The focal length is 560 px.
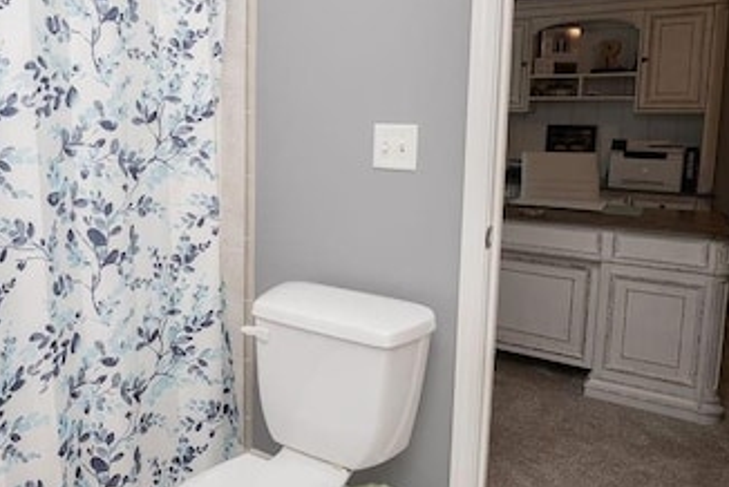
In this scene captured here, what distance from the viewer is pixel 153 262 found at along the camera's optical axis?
5.11 ft

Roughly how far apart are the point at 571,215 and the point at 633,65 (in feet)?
5.06

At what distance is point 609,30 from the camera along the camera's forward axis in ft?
12.7

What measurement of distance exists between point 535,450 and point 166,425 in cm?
136

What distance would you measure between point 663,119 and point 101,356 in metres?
3.78

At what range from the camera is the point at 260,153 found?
5.51ft

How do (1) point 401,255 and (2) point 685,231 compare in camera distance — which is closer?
(1) point 401,255

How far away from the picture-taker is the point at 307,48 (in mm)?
1554

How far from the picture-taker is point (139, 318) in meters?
1.53

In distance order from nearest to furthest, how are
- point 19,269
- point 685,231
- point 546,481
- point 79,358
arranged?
point 19,269 < point 79,358 < point 546,481 < point 685,231

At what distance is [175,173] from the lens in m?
1.58

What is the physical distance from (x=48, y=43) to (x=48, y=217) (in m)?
0.41

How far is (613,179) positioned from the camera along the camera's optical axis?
4.02 m

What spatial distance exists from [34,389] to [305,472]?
2.19ft

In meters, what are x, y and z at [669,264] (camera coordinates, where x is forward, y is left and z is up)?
(2.54, -1.18, -0.06)

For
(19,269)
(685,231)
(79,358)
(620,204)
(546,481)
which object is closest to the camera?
(19,269)

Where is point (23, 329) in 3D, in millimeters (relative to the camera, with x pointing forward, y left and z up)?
(1197, 783, -198)

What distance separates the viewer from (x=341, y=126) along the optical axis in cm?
157

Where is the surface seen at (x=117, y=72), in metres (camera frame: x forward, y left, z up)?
(1.33, 0.64, 0.44)

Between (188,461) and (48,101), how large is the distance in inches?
45.9

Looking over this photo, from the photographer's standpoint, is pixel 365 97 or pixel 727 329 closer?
pixel 365 97

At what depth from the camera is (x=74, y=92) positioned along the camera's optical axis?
1.24 metres
